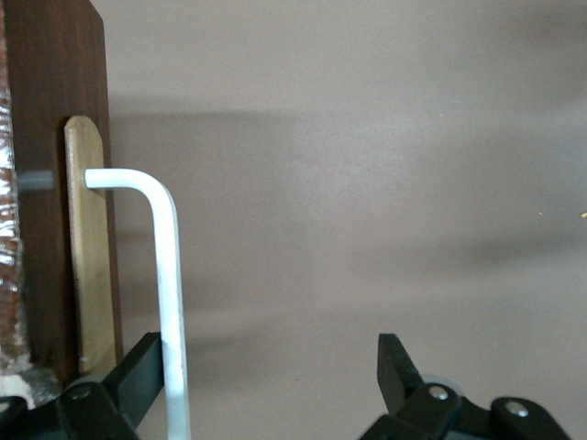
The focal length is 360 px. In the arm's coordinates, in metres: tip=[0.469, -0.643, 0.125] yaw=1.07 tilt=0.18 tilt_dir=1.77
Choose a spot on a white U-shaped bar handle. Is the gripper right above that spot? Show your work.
White U-shaped bar handle: pixel (170, 293)
Going straight down, the gripper lands at: (262, 303)
Error right in the image ≈ -0.041 m
Error up in the image ≈ 0.036 m
Image right, in the arm's axes = (cos(yaw), sin(yaw)) = (cos(1.07), sin(1.07)) = (0.480, 0.877)
Image up, in the arm's axes = (-sin(yaw), cos(yaw)) = (-0.877, 0.480)
Move = error right × image right + error up × image up = -0.041 × (0.480, 0.877) + 0.036 × (-0.877, 0.480) = (-0.051, -0.019) m
Goal = tip + move = (0.469, -0.643) + (-0.051, -0.019) = (0.418, -0.662) m
Distance to move = √((-0.051)² + (-0.019)²) = 0.054 m
Lined up (within 0.02 m)? 0.054 ≥ 0.02, so no
